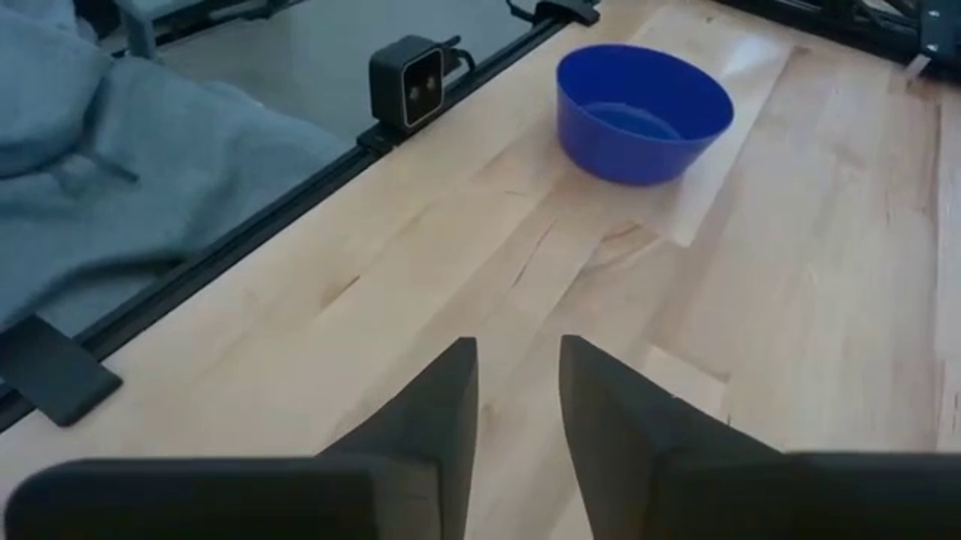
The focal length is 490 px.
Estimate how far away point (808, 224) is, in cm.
32.3
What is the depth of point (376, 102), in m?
0.319
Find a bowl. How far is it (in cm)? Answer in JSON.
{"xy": [646, 110], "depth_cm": 37.5}
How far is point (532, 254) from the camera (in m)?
0.280
